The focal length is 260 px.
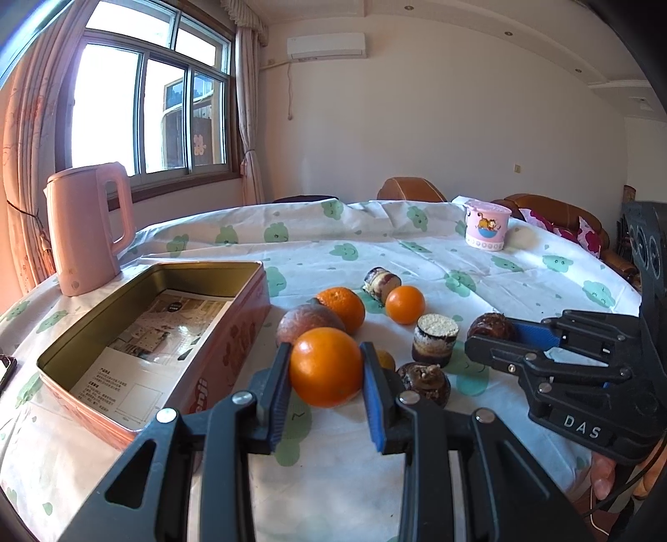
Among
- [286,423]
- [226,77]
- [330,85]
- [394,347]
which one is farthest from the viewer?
[330,85]

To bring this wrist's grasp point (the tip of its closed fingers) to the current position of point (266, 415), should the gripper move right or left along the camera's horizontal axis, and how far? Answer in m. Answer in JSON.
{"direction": "left", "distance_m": 0.018}

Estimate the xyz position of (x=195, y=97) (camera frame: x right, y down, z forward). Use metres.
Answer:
(-1.051, -1.509, 1.427)

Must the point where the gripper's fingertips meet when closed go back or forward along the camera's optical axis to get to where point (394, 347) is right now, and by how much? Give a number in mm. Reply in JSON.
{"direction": "forward", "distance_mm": 66}

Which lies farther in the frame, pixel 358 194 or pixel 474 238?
pixel 358 194

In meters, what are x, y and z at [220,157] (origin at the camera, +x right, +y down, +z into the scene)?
(-0.971, -1.173, 1.983)

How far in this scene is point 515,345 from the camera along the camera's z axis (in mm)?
111

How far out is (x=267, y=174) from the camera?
2438 millimetres

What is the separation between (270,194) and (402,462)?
271.9 cm

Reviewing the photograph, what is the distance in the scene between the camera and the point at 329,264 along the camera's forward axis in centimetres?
35.9

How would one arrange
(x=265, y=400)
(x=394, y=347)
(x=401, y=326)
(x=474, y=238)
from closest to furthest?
(x=265, y=400) → (x=394, y=347) → (x=401, y=326) → (x=474, y=238)

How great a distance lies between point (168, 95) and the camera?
3.757 ft

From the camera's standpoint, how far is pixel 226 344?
0.514 ft

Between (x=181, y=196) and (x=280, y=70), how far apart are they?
179.3 centimetres

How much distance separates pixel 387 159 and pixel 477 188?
40.08 inches

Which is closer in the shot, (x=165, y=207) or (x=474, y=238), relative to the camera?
(x=474, y=238)

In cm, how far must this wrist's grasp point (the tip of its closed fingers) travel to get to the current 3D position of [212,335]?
6.9

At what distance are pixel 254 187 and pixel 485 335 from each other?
242.2 centimetres

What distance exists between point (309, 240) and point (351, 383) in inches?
14.75

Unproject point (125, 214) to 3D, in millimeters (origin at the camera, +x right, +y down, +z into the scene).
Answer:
(-350, -124, 329)

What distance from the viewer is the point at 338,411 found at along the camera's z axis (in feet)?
0.47

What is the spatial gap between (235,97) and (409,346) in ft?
8.50

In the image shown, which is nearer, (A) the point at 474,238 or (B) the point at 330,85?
(A) the point at 474,238

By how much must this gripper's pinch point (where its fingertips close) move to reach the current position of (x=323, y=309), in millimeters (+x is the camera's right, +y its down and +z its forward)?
(-2, -19, 35)

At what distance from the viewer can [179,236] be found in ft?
1.37

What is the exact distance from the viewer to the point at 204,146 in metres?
1.74

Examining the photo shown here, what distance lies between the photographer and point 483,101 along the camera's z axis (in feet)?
5.78
